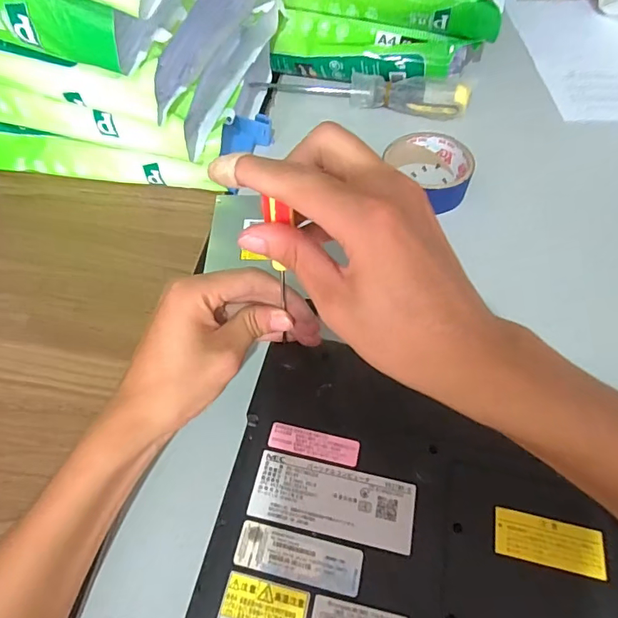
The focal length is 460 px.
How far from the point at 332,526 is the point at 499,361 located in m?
0.139

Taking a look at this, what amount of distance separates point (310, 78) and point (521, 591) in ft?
1.847

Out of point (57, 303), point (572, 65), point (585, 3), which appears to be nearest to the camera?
point (57, 303)

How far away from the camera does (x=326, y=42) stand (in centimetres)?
55.8

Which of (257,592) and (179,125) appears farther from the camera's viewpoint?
(179,125)

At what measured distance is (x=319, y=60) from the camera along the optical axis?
56.3cm

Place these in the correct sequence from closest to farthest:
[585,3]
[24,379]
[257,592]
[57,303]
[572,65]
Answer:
[257,592] < [24,379] < [57,303] < [572,65] < [585,3]

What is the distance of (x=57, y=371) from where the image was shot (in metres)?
0.364

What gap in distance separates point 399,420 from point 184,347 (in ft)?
0.473

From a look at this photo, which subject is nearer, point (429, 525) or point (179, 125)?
point (429, 525)

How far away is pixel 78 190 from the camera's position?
0.490 meters

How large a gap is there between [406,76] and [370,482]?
467 mm

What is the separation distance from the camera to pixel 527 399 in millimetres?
202

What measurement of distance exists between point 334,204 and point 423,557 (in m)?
0.202

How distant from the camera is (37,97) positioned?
394mm

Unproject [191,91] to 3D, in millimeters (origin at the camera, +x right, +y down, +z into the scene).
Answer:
(-103, -191, 406)

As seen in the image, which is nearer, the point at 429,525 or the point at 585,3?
the point at 429,525

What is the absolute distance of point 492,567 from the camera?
0.258 metres

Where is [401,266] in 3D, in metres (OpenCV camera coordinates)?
(0.037, -0.017, 0.186)

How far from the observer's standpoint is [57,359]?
370 millimetres

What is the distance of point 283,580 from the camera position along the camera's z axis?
0.826 ft

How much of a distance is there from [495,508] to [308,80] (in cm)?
52.2

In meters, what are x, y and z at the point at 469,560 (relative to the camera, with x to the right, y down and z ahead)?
(0.090, 0.141, 0.260)
